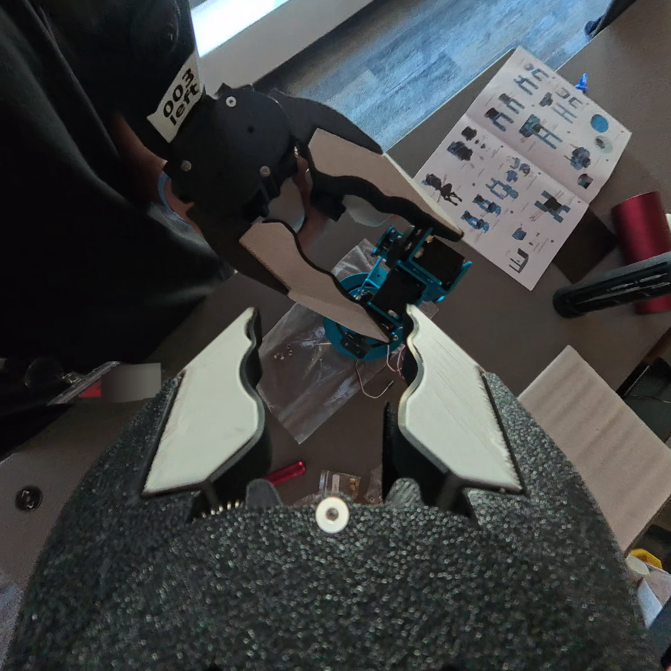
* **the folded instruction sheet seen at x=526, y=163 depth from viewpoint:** 52.1 cm.
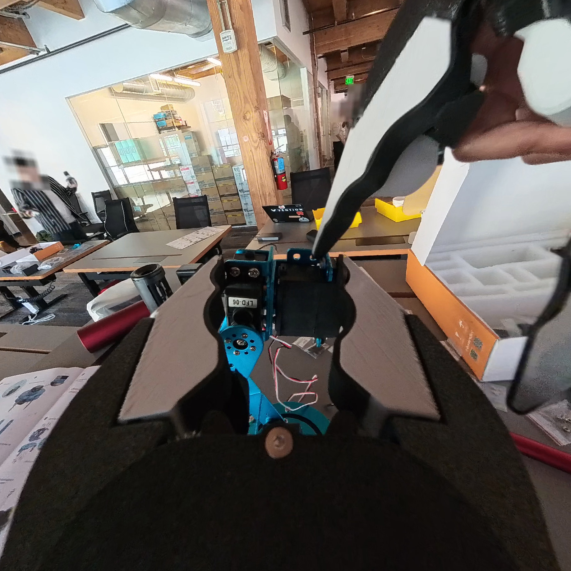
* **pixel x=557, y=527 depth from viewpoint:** 24.5 cm.
